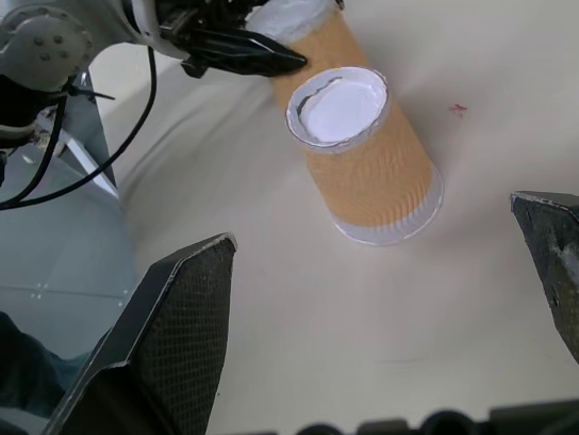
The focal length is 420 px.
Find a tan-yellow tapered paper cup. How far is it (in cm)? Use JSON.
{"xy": [377, 178], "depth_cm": 20.8}
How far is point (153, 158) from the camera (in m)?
0.37
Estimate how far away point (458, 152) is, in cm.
26.4
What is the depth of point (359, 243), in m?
0.25
